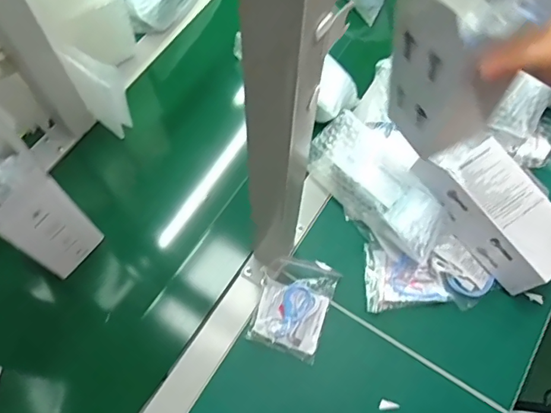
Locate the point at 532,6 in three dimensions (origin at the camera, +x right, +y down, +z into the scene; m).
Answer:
(0.180, -0.140, 0.338)

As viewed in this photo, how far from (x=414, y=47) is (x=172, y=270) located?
0.772 meters

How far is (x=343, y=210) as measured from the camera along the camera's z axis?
2.045ft

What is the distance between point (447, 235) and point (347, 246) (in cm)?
12.7

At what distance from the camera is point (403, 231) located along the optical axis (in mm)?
558

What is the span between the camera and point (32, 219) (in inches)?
18.56

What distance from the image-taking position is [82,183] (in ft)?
2.518

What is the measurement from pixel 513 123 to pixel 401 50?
26.9cm

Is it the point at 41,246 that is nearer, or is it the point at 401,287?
the point at 41,246

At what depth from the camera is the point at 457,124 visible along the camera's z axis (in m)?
0.590

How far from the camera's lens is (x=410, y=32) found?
0.383 m

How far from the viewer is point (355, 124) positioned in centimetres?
60.1

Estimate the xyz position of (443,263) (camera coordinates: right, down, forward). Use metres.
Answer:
(0.205, 0.070, 0.587)

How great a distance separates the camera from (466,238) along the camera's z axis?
588 millimetres

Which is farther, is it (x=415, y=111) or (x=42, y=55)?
(x=42, y=55)

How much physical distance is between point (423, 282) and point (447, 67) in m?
0.290

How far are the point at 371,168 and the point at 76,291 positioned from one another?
0.475 metres

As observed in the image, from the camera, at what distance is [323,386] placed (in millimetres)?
538

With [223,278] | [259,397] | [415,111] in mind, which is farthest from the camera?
[223,278]

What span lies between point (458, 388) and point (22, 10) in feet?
2.048

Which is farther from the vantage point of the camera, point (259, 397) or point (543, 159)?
point (543, 159)

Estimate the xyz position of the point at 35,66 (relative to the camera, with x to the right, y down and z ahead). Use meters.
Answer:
(-0.277, -0.162, 0.535)

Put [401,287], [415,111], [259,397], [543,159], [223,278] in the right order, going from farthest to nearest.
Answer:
[223,278]
[543,159]
[401,287]
[259,397]
[415,111]
